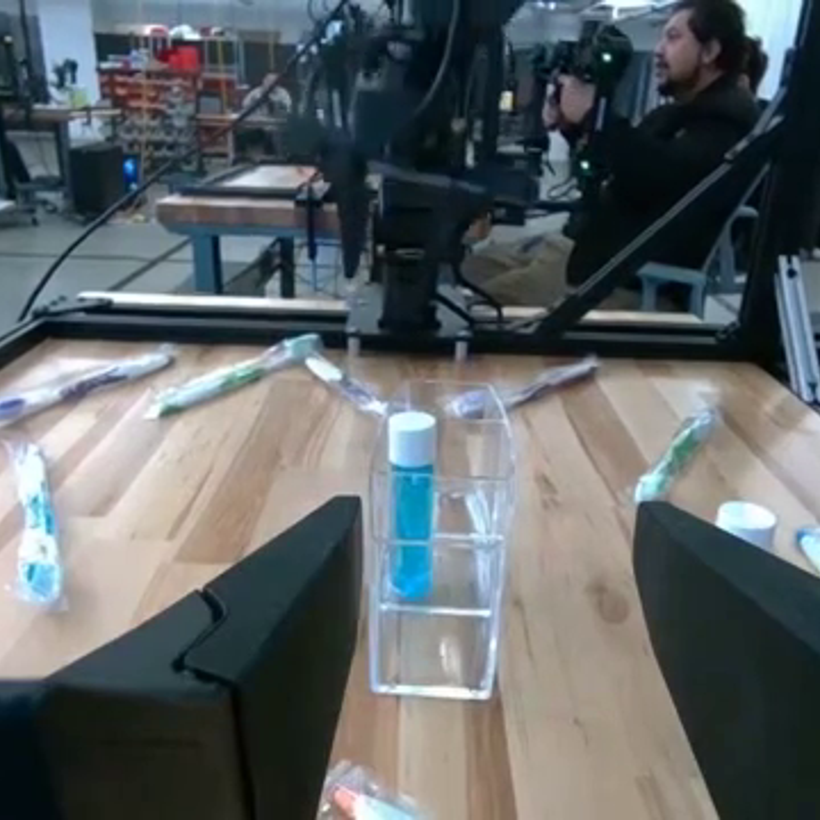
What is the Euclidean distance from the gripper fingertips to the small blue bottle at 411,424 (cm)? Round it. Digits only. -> 25
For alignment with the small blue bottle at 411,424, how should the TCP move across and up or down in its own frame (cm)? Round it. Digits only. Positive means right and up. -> [-2, -7]
